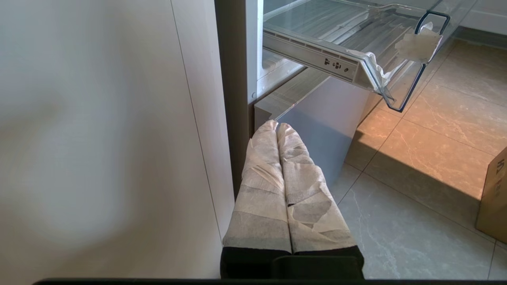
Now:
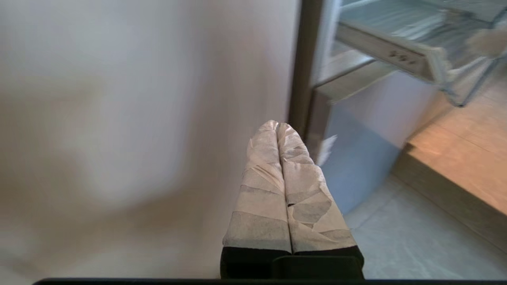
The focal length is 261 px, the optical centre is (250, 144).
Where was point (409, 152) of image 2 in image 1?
[360, 140]
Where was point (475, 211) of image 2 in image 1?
[423, 186]
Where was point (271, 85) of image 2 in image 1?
[204, 110]
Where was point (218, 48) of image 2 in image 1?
[123, 84]
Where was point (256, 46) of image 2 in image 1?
[175, 72]
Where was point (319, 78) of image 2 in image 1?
[257, 92]
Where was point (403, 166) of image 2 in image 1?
[356, 154]
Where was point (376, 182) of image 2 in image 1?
[333, 176]
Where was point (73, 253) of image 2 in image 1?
out of view
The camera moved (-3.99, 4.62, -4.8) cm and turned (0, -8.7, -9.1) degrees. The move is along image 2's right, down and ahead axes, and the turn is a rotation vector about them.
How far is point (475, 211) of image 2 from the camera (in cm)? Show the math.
Match in image 1: (423, 186)
Lens distortion: small
Without the rotation = (423, 186) rotated by (0, 8.7, 9.1) degrees = (476, 225)
Shift in y = 225 - 211 = 14 px
Pixels from centre = 225 - 144 = 81 px
Depth = (focal length * move down - pixels from centre * move ahead) / shift = (261 * 4.62 - 81 * (-4.8)) / 14 = (1205.82 - (-388.8)) / 14 = 1594.62 / 14 = 113.9 cm
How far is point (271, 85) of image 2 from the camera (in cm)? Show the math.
Match in image 1: (204, 110)
Lens distortion: small
Without the rotation = (204, 110) rotated by (0, 8.7, 9.1) degrees = (250, 107)
Shift in y = 107 - 85 = 22 px
Pixels from centre = 107 - 144 = -37 px
Depth = (focal length * move down - pixels from centre * move ahead) / shift = (261 * 4.62 - (-37) * (-4.8)) / 22 = (1205.82 - 177.6) / 22 = 1028.22 / 22 = 46.7 cm
